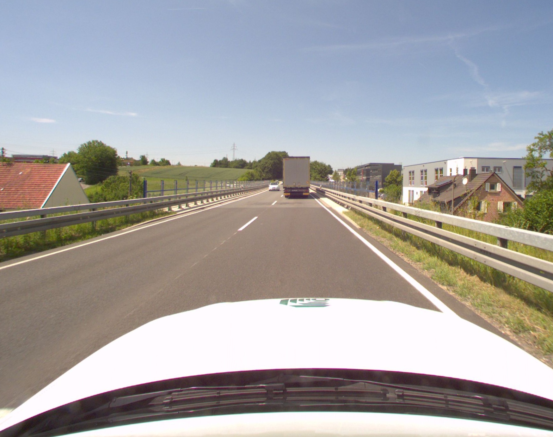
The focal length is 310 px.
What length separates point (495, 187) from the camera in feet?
113

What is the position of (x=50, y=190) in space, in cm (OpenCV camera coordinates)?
(-2832, -362, 4083)

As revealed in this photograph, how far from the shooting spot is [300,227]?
1061 cm

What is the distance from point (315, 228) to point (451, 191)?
38.9 m

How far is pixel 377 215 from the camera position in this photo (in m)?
9.86

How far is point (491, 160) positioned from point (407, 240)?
82401 millimetres

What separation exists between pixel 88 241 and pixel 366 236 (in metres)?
7.86

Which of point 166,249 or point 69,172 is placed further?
point 69,172

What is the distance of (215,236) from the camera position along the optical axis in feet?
30.6

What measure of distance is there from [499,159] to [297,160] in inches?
2728

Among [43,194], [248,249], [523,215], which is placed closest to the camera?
[248,249]

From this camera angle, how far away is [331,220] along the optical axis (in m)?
12.6

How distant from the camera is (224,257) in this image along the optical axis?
6632mm

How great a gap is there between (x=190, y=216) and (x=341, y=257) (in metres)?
10.3

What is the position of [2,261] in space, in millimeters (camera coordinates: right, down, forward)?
(-3330, 488, 4120)

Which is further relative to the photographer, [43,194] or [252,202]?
[43,194]

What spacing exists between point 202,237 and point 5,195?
1741 inches

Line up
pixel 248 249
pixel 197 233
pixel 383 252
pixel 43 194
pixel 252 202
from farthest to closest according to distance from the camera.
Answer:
pixel 43 194
pixel 252 202
pixel 197 233
pixel 248 249
pixel 383 252

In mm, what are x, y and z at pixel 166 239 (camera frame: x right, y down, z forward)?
(-3057, 550, 9043)

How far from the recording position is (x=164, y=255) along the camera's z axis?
278 inches

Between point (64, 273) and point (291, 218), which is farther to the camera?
point (291, 218)

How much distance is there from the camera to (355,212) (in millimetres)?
14154

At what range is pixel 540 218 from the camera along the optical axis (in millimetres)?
16011
